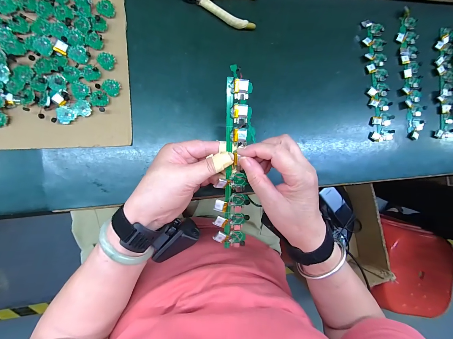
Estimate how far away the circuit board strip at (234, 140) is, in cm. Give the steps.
Edge pixels: (242, 77), (227, 248)
Physical size ~ 21.6 cm
Apparent size = sqrt((242 - 227)**2 + (248 - 77)**2) = 172 px
Focal length ~ 210 px
Distance from the camera = focal length * physical size / apparent size = 210 * 21.6 / 172 = 26.4 cm
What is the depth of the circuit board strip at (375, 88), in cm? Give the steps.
Edge pixels: (372, 22), (382, 141)
Physical size ~ 22.5 cm
Apparent size = sqrt((382 - 372)**2 + (141 - 22)**2) = 119 px
Distance from the camera = focal length * physical size / apparent size = 210 * 22.5 / 119 = 39.7 cm
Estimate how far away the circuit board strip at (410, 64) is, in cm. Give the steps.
Edge pixels: (404, 7), (417, 139)
Physical size ~ 25.6 cm
Apparent size = sqrt((417 - 404)**2 + (139 - 7)**2) = 133 px
Distance from the camera = focal length * physical size / apparent size = 210 * 25.6 / 133 = 40.4 cm
